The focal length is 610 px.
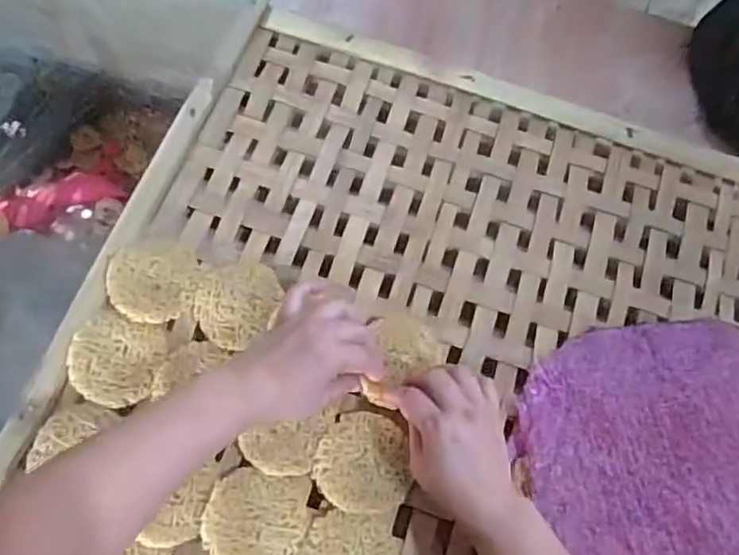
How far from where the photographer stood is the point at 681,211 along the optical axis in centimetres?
61.0

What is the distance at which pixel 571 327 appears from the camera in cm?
56.1

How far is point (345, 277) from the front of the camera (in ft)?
1.833

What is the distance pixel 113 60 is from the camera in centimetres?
140.9

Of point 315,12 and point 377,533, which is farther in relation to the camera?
point 315,12

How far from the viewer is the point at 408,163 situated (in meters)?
0.604

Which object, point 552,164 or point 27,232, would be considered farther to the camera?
point 27,232

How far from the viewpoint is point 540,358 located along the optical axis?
21.39 inches

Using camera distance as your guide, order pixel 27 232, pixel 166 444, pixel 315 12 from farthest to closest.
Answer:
pixel 27 232, pixel 315 12, pixel 166 444

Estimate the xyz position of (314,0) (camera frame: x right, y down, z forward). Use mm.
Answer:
(-62, -309, 686)

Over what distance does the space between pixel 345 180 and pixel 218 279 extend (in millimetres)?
154

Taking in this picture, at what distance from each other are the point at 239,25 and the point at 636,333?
1.636 ft

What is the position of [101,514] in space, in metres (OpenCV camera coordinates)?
(-0.153, 0.135, 0.350)

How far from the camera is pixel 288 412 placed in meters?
0.437

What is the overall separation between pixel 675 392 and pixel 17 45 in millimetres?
1584

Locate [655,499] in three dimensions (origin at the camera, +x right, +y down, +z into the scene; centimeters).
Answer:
(23.5, 18.2, 50.3)

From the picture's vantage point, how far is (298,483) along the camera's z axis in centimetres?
49.5

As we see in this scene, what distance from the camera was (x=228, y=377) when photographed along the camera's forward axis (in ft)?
1.376

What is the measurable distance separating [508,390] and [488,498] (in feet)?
0.412

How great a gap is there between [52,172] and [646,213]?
1295 millimetres

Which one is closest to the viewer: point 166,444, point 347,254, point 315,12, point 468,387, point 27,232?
point 166,444

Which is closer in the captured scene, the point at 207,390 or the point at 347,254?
the point at 207,390

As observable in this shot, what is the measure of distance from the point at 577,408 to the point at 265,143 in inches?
14.92
